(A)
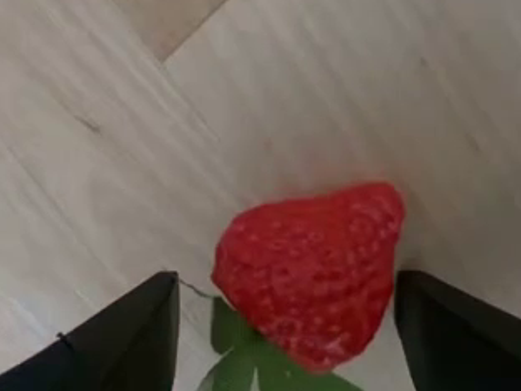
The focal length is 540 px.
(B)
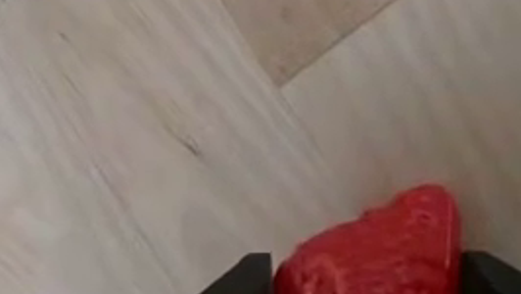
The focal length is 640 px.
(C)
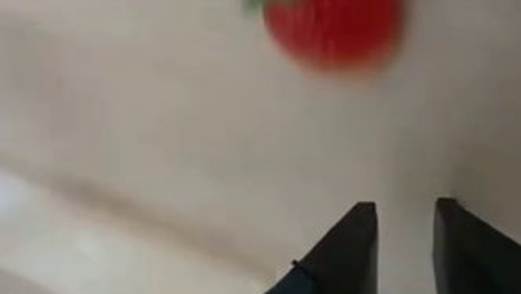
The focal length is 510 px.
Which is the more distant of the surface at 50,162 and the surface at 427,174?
The surface at 50,162
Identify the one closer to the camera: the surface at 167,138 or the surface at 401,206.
The surface at 401,206
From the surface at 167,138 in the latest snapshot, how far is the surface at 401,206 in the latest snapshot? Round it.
0.07 metres
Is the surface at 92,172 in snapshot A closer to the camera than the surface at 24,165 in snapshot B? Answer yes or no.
Yes
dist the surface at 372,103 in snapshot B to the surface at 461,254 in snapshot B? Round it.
0.03 metres
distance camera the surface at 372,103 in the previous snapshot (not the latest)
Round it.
0.11 metres
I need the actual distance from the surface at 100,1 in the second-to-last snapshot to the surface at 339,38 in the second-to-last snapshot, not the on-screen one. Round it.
0.05 metres
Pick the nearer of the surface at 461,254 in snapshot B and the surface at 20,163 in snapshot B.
The surface at 461,254 in snapshot B
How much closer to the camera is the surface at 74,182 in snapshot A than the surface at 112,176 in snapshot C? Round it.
0.05 metres
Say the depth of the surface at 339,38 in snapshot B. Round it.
0.11 metres
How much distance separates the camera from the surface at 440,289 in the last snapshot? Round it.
0.09 metres
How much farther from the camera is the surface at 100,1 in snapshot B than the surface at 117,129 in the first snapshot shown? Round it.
0.02 metres
